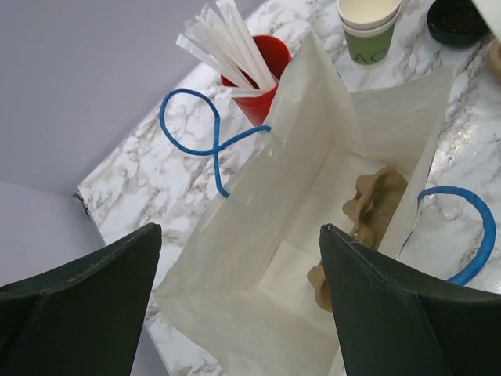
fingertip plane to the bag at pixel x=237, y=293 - 84 mm.
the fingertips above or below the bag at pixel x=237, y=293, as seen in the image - Above.
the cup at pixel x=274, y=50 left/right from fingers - 39 mm to the right.
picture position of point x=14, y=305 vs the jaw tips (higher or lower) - Lower.
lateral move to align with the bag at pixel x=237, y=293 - 15 mm to the left.
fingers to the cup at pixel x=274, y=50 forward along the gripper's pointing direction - 376 mm.
